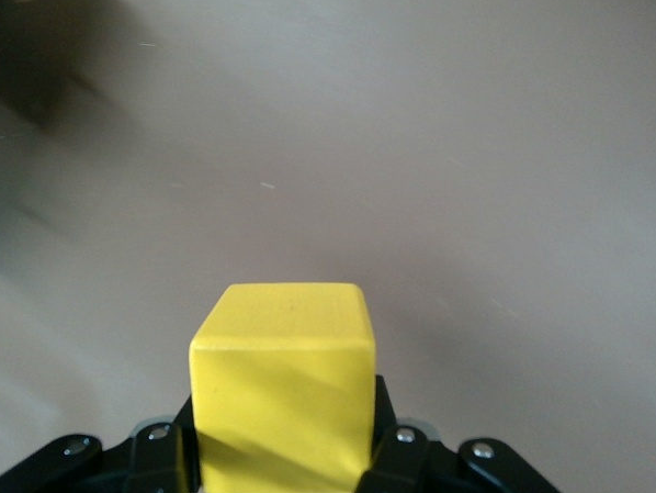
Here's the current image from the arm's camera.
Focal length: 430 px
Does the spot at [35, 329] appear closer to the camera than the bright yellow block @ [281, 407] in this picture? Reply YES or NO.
NO
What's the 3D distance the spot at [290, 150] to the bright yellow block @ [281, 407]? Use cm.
34.9 centimeters
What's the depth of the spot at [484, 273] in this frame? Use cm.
43.6 centimeters
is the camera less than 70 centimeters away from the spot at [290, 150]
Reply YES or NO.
YES
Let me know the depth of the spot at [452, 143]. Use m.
0.410 meters
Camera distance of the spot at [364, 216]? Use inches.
17.3 inches
